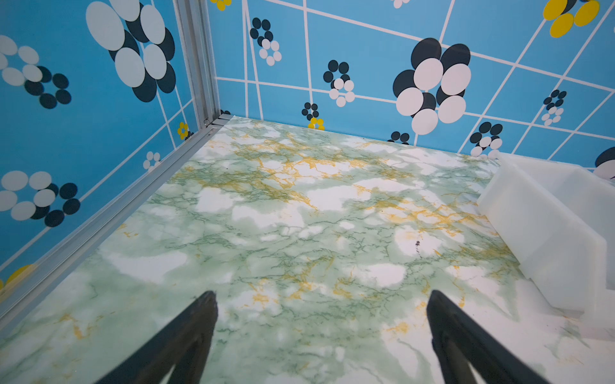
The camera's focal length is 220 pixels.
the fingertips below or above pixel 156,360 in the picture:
above
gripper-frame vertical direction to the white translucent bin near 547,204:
down
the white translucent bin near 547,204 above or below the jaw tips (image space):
above
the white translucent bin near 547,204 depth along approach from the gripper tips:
0.122 m
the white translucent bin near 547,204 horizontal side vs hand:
right
